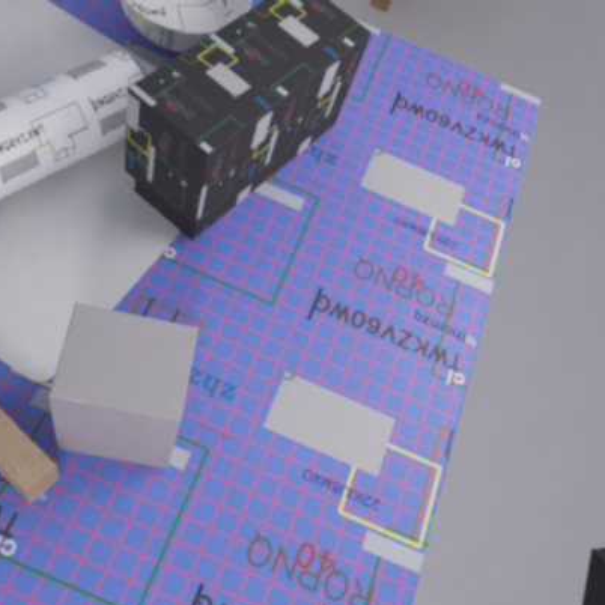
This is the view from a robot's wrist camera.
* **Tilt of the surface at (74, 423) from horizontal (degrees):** 90 degrees
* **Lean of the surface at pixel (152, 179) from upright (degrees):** 0 degrees
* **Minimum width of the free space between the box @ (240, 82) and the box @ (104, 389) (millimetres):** 107 mm
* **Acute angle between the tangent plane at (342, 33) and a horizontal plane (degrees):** 0 degrees
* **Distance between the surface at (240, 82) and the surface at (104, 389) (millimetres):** 215 mm
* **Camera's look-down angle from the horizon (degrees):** 56 degrees
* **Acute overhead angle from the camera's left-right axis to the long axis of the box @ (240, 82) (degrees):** 51 degrees
